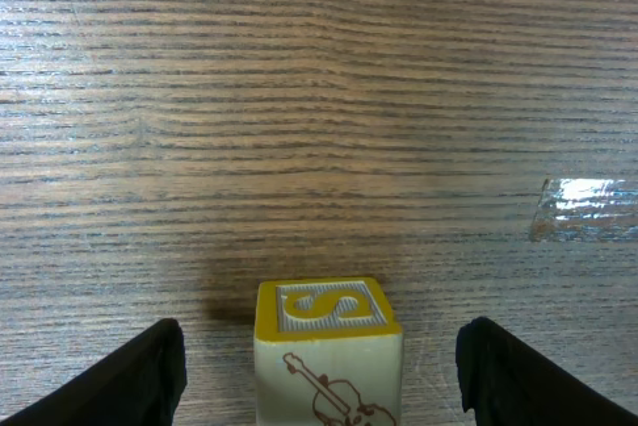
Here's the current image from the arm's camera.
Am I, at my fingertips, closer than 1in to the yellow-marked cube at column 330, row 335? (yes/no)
Yes.
